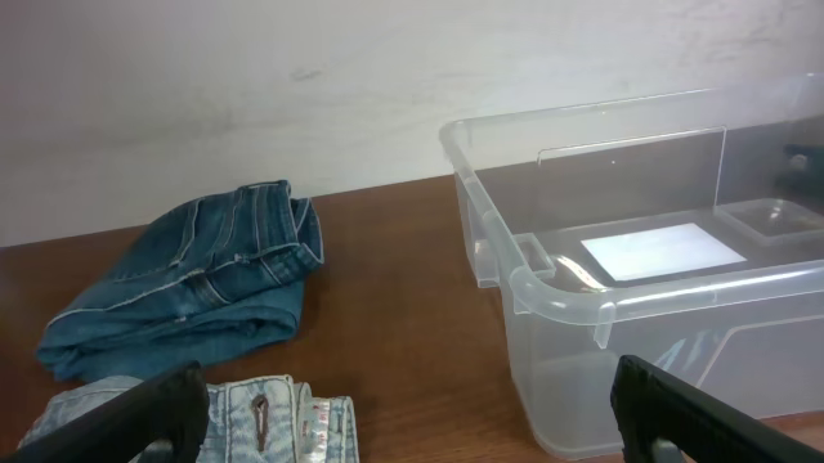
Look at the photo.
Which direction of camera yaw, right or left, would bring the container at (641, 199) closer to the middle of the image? Right
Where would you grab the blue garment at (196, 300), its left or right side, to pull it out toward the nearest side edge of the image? Left
